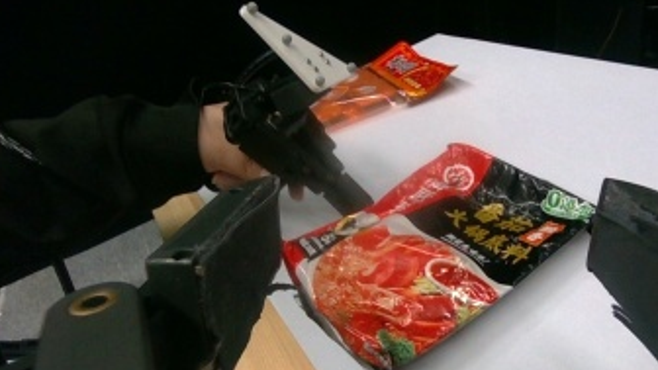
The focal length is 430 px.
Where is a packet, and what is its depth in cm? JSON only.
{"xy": [400, 271], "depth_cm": 28.7}
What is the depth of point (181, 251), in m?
0.07
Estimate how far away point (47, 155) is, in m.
0.33
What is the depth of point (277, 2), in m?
1.22
